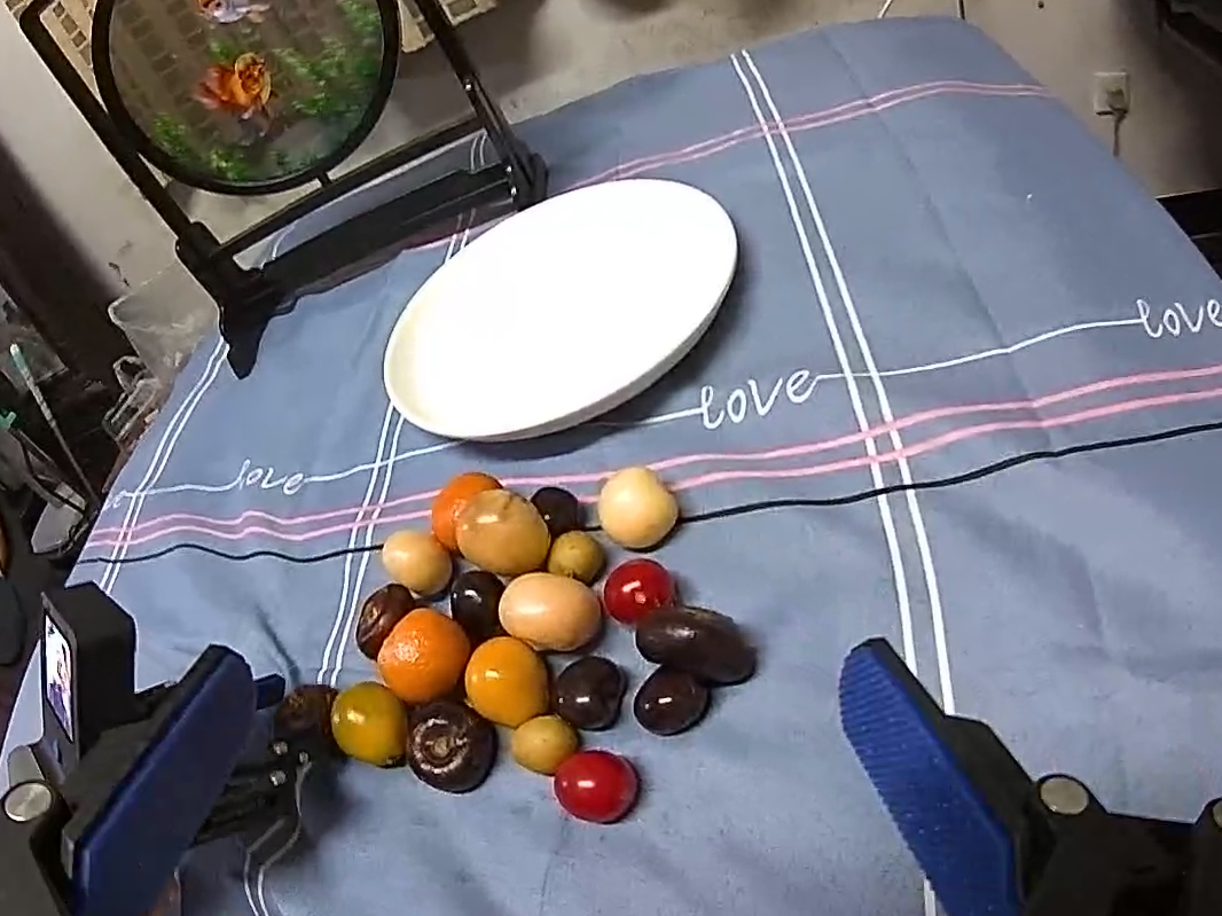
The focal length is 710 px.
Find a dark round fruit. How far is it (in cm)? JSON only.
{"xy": [588, 694], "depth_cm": 28.3}
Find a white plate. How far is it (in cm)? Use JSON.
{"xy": [574, 300], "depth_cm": 49.5}
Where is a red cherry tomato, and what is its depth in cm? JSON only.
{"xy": [594, 782], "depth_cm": 25.1}
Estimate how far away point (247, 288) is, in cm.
70.2
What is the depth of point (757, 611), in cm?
29.2
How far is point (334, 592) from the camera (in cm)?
41.9
